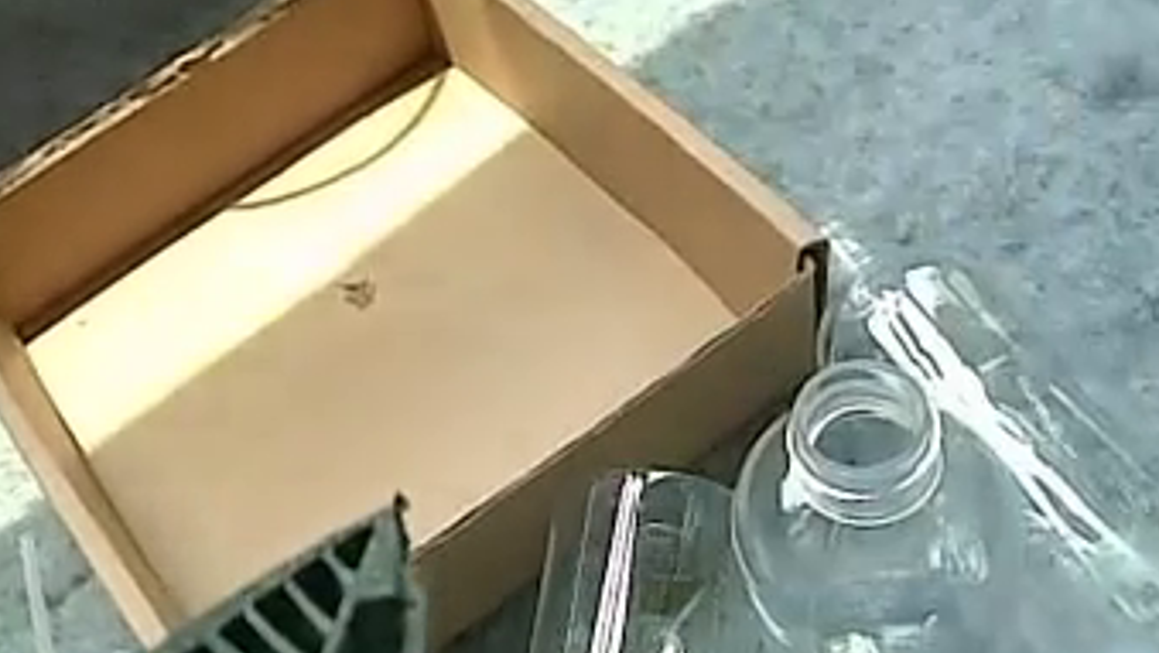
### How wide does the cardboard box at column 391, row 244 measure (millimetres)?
154 millimetres

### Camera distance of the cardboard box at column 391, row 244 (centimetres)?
38.3 centimetres

